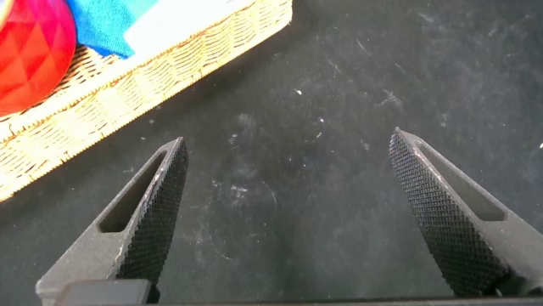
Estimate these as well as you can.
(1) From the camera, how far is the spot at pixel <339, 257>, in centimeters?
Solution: Approx. 22.9 centimeters.
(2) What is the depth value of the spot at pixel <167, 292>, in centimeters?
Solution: Approx. 20.7 centimeters.
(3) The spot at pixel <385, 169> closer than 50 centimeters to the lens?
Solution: Yes.
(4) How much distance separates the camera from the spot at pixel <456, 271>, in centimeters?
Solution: Approx. 8.4 centimeters.
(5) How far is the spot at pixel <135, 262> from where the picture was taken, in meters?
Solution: Approx. 0.075 meters.
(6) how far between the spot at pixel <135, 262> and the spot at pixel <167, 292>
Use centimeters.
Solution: Approx. 15.8 centimeters.
